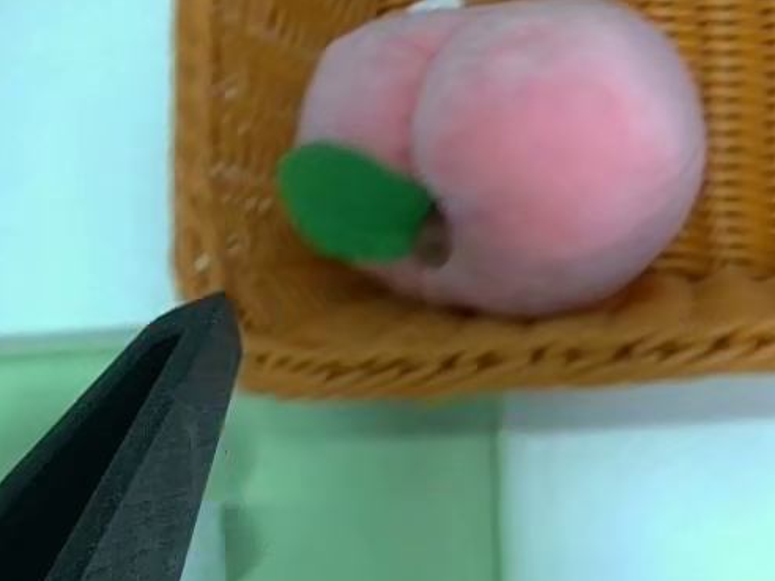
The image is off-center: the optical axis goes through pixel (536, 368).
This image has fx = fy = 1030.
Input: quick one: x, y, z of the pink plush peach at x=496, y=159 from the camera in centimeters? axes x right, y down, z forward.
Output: (-1.0, -5.3, 25.9)
